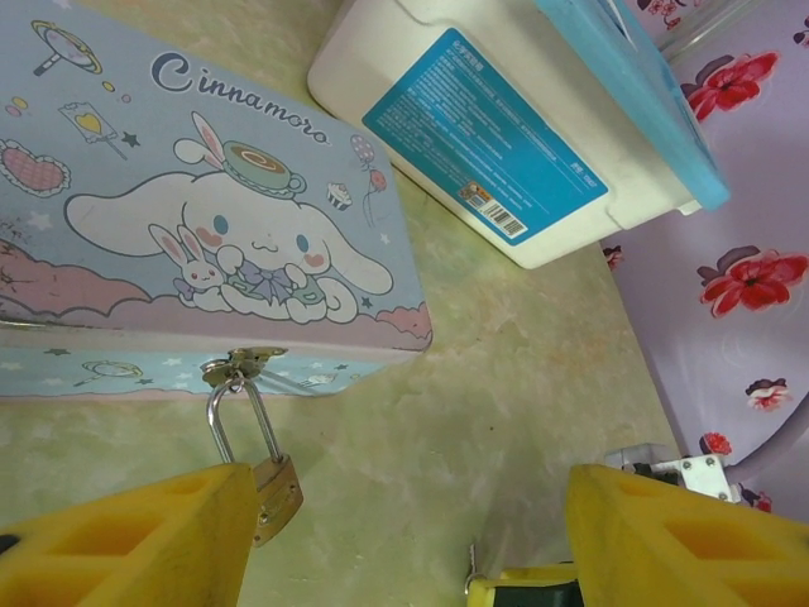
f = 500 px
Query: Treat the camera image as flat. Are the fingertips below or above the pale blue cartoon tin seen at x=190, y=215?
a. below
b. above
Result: a
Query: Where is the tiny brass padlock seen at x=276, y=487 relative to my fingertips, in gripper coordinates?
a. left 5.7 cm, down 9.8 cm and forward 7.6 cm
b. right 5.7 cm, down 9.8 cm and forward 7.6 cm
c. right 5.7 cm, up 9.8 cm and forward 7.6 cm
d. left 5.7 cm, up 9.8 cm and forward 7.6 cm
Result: a
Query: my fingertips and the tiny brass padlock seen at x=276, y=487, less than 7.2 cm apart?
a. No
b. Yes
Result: a
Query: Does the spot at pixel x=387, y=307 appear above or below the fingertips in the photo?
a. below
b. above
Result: b
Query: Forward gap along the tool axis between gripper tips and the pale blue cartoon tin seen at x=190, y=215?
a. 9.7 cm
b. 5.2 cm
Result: a
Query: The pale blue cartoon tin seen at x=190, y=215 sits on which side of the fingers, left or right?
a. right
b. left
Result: b
